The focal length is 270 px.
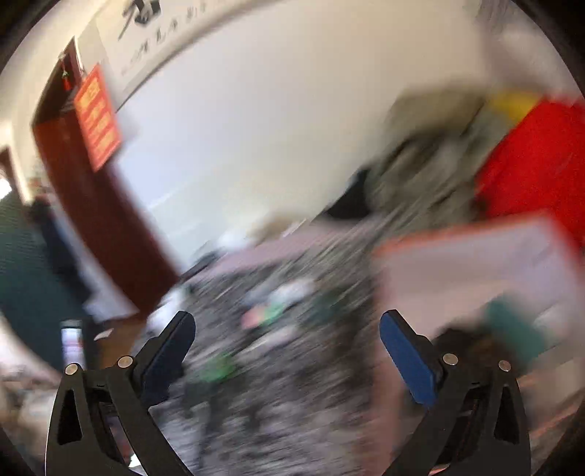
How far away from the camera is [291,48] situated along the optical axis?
0.596 meters

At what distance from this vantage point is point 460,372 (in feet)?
0.198

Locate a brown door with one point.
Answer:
(95, 205)

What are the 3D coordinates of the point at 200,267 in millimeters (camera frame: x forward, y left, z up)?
(905, 338, -46)

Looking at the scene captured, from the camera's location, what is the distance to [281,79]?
655 millimetres

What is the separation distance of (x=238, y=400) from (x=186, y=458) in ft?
0.492

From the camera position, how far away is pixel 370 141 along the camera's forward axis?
73.5 cm

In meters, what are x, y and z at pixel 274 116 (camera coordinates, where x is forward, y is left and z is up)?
(0.724, 0.065, 0.415)

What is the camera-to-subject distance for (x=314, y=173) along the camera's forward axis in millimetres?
816

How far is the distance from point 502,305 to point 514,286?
2.40 inches

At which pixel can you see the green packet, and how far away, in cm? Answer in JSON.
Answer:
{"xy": [218, 368], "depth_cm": 47.9}

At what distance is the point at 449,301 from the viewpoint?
39.4 centimetres

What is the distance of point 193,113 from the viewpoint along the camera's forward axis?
728 mm

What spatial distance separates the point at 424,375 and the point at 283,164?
2.673ft

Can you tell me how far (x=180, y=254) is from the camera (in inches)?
41.85

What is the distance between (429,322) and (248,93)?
0.757m

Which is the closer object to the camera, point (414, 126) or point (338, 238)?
point (414, 126)

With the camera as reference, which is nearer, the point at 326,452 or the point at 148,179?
the point at 326,452

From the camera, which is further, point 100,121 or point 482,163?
point 100,121
